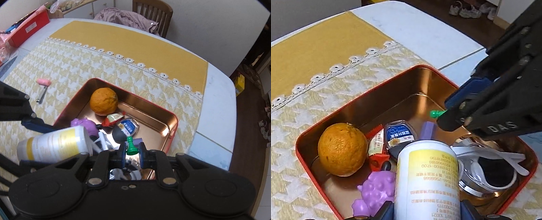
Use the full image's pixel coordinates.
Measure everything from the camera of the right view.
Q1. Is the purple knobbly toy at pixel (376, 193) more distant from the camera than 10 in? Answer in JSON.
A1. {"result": false}

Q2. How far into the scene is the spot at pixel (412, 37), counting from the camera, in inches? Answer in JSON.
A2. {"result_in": 17.4}

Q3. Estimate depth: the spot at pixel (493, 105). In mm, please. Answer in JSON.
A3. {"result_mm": 132}

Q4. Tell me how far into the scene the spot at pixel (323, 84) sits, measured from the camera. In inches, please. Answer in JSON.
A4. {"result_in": 13.9}

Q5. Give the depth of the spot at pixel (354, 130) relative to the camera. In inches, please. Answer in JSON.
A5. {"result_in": 9.3}

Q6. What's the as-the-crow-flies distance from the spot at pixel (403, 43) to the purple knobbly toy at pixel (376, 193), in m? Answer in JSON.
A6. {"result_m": 0.302}

